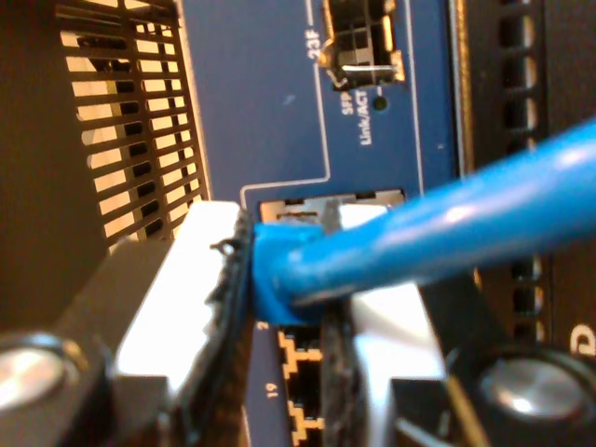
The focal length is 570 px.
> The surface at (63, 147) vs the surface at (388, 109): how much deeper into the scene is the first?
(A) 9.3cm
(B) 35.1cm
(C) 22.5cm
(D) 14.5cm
(C)
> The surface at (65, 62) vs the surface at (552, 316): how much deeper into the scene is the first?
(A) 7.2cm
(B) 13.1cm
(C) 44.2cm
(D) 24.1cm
(D)
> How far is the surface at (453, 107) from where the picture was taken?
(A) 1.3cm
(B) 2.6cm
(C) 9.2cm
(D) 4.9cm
(C)
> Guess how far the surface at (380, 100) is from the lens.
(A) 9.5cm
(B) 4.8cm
(A)
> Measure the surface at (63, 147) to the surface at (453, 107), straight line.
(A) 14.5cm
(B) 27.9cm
(B)
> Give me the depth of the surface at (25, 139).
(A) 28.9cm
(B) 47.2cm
(A)
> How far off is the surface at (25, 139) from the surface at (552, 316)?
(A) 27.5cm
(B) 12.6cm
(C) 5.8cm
(A)
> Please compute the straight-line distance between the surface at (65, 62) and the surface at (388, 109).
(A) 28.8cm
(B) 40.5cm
(A)
